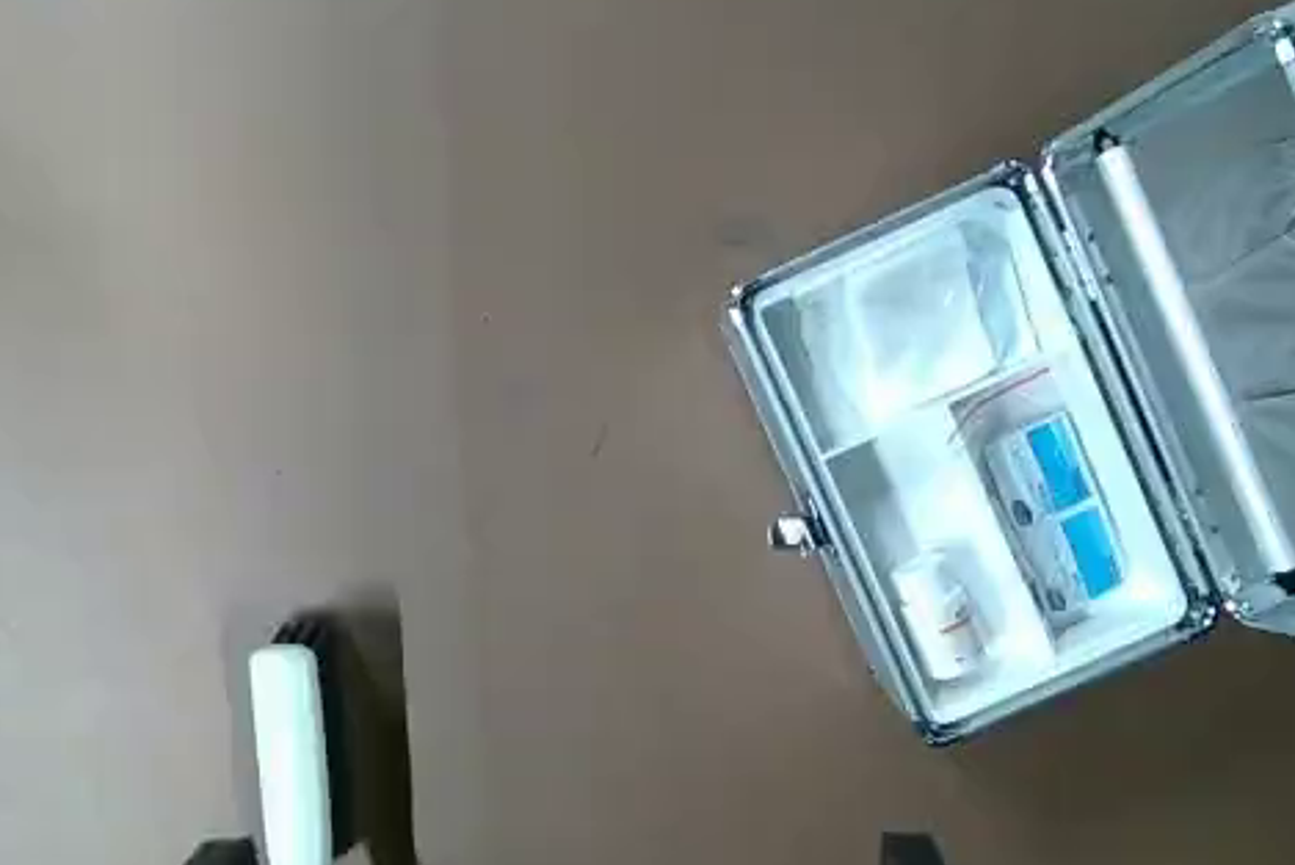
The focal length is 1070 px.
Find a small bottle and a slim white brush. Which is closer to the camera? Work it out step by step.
Small bottle: pixel (931, 598), depth ≈ 53.4 cm
Slim white brush: pixel (283, 672), depth ≈ 59.8 cm
Depths: 53.4 < 59.8
Answer: small bottle
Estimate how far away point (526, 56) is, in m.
0.627
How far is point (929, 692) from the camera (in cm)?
53.4
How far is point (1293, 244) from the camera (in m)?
0.413
